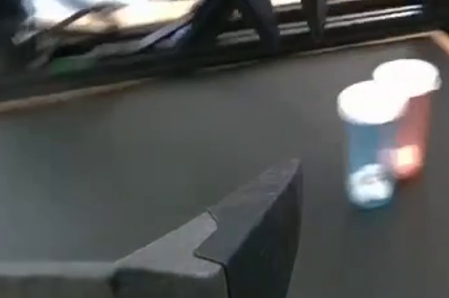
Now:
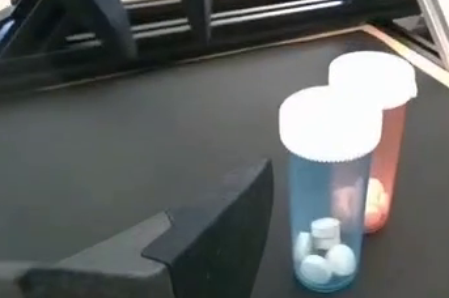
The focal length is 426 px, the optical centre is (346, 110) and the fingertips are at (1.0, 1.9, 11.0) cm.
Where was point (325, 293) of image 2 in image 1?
[370, 210]
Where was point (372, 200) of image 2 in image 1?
[404, 159]
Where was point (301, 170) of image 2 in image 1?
[356, 133]
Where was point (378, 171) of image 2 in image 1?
[409, 140]
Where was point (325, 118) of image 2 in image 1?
[369, 101]
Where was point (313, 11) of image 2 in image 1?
[397, 18]
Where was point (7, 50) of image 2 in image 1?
[184, 43]
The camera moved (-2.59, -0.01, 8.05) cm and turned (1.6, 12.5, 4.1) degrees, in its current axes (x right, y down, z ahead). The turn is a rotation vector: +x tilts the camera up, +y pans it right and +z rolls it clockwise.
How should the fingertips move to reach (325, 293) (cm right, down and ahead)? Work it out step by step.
Match in image 1: (370, 210)
Lens distortion: small
Without the rotation = (370, 210) rotated by (-1.6, -12.5, -4.1) degrees = (284, 225)
Shift in y = 225 - 293 = -68 px
Pixels from centre = 225 - 110 = 115 px
Depth = (focal length * move down - pixels from centre * move ahead) / shift = (426 * (-0.01) - 115 * 8.05) / (-68) = (-4.26 - 925.75) / (-68) = -930.01 / (-68) = 13.7 cm
Right of the camera = (x - centre x) * depth / focal length = (325 - 346) * 13.7 / 426 = -0.7 cm
Down from the camera = (y - centre y) * depth / focal length = (293 - 110) * 13.7 / 426 = 5.9 cm
From the fingertips = (right, down, depth) - fingertips = (-0.7, 5.9, 13.7) - (1.0, 1.9, 11.0) = (-1.7, 4.0, 2.7) cm
Between the fingers? no
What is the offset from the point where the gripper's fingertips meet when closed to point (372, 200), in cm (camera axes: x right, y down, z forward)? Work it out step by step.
Match in image 1: (404, 159)
Lens distortion: small
Without the rotation = (404, 159) rotated by (-1.6, -12.5, -4.1) degrees = (315, 170)
Shift in x = 315 - 372 = -57 px
Pixels from centre = 315 - 346 = -31 px
Depth = (focal length * move right - pixels from centre * move ahead) / shift = (426 * (-2.59) - (-31) * 8.05) / (-57) = (-1103.34 - (-249.55)) / (-57) = -853.79 / (-57) = 15.0 cm
Right of the camera = (x - centre x) * depth / focal length = (372 - 346) * 15.0 / 426 = 0.9 cm
Down from the camera = (y - centre y) * depth / focal length = (200 - 110) * 15.0 / 426 = 3.2 cm
From the fingertips = (right, down, depth) - fingertips = (0.9, 3.2, 15.0) - (1.0, 1.9, 11.0) = (-0.1, 1.3, 4.0) cm
Between the fingers? no
